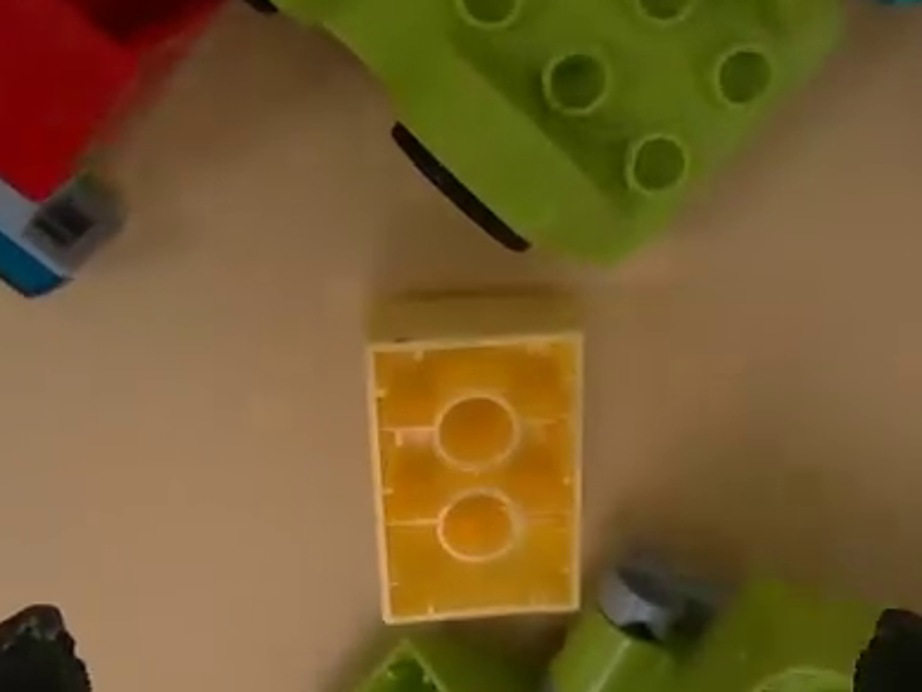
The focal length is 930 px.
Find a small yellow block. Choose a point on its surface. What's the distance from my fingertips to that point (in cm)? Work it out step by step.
Where the fingertips would meet: at (467, 662), depth ≈ 9.5 cm
Small yellow block: at (481, 483), depth ≈ 14.7 cm
Forward = object depth − fingertip depth = 14.7 − 9.5 = 5.2 cm
Right of the fingertips ≈ 0.2 cm
Down from the fingertips ≈ -0.9 cm
Total distance = √(forward² + right² + down²) = √(5.2² + 0.2² + (-0.9)²) = 5.3 cm
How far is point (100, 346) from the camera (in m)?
0.158
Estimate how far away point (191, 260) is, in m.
0.154
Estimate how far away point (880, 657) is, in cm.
9.2
